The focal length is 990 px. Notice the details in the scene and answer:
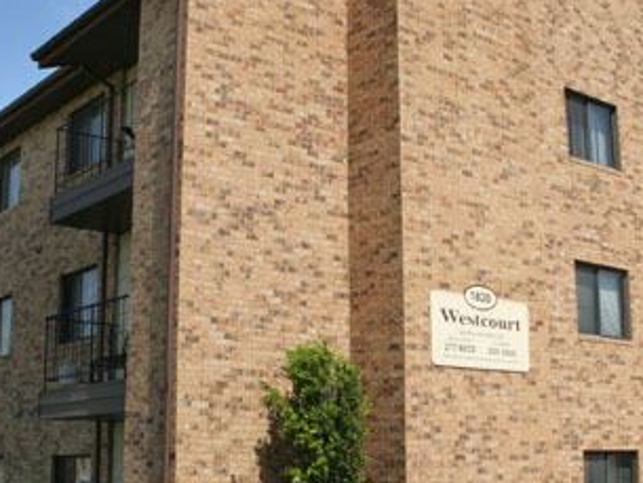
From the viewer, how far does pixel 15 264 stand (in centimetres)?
2073

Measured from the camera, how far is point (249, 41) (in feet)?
45.0

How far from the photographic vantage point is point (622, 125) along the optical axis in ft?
59.7

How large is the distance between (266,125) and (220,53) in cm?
114

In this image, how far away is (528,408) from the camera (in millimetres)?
13941

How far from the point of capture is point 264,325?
12.9 meters

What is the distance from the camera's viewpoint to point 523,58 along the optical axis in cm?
1533

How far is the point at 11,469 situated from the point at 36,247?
14.3 feet

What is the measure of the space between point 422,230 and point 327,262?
4.54ft

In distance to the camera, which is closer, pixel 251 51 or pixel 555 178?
pixel 251 51

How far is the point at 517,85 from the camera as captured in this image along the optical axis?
15.1 meters

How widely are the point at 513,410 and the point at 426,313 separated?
204 cm

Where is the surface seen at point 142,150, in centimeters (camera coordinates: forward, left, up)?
(1378, 247, 125)

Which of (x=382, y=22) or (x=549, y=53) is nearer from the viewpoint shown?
(x=382, y=22)

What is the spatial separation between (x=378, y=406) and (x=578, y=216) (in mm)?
5868

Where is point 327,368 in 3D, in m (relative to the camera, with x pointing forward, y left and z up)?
(12.16, -0.08, -1.55)

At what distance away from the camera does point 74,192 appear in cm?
1633

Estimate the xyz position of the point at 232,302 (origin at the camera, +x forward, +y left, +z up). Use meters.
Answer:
(12.69, 1.13, -0.78)

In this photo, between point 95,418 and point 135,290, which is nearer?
point 135,290

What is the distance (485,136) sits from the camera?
47.1 feet

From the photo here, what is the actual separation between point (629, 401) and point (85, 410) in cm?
894
